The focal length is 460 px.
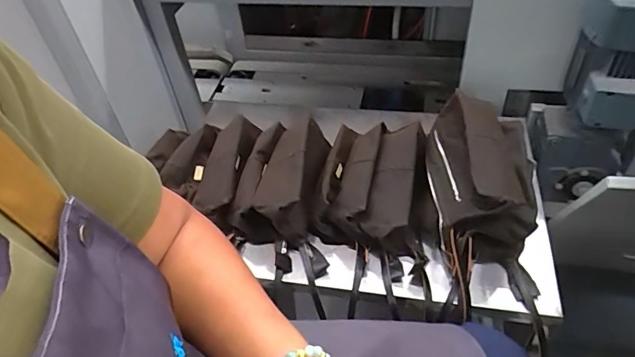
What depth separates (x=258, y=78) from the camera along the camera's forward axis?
1.590 meters

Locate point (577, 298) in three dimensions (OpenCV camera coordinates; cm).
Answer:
(72.0, 33.3, 126.2)

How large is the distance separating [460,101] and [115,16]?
84.4 cm

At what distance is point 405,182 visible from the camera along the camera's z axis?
0.734m

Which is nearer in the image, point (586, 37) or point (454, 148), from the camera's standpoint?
point (454, 148)

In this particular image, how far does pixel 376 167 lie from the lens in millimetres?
756

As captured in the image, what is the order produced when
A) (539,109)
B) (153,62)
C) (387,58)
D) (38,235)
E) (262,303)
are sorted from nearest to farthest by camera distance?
(38,235) → (262,303) → (539,109) → (153,62) → (387,58)

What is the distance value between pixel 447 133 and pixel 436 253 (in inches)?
7.80

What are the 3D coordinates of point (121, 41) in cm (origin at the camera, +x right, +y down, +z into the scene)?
(-48.4, -34.0, 112.7)

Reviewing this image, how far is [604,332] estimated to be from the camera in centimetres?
123.3

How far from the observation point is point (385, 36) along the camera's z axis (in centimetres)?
171.3

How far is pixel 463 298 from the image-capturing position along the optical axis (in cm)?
67.4

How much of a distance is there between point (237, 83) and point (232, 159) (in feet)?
2.637

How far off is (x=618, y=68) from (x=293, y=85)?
39.31 inches

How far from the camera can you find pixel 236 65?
1.680 m

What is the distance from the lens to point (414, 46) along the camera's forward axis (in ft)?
5.114

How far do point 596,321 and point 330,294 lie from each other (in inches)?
36.53

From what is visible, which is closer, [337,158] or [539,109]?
[337,158]

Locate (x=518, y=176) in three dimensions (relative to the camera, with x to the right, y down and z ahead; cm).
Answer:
(31.5, -0.3, 71.4)

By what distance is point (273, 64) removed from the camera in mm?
1647

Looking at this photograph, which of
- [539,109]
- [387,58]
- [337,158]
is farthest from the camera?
[387,58]

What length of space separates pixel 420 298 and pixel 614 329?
2.853ft
